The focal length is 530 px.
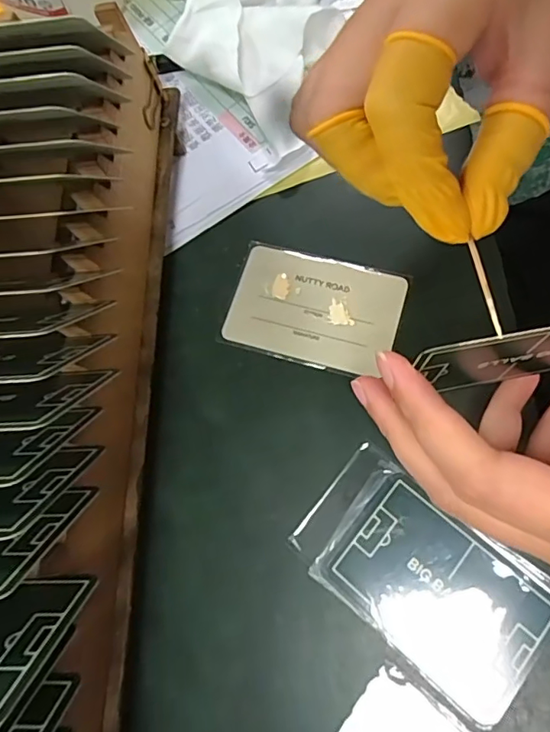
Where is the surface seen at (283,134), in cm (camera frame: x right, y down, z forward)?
(0.4, -13.2, 29.1)

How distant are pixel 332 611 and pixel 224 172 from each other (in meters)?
0.23

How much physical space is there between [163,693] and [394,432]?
0.486 feet

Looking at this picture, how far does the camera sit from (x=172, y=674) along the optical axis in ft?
0.79

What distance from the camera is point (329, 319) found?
0.869ft

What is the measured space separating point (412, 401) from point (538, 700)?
142 mm

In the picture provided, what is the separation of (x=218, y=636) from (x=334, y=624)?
1.96 inches

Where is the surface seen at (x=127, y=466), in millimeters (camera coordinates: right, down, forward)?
(-63, 43, 244)

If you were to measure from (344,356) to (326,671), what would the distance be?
0.433 feet

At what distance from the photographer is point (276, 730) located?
0.23 meters

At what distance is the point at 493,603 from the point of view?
220 millimetres

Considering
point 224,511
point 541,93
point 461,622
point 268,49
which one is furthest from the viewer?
point 268,49

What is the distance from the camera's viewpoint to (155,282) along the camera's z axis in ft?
0.87

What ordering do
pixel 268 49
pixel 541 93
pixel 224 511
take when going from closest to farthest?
pixel 541 93 < pixel 224 511 < pixel 268 49

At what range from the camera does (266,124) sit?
0.29 m

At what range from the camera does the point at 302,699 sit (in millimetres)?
229

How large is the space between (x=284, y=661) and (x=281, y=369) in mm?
124

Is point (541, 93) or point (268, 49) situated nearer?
point (541, 93)

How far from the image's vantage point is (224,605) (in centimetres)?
24.5

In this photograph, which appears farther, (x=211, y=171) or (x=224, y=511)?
(x=211, y=171)

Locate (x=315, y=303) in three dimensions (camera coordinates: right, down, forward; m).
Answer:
(0.021, -0.032, 0.269)

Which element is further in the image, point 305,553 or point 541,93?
point 305,553

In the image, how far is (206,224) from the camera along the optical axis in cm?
28.9
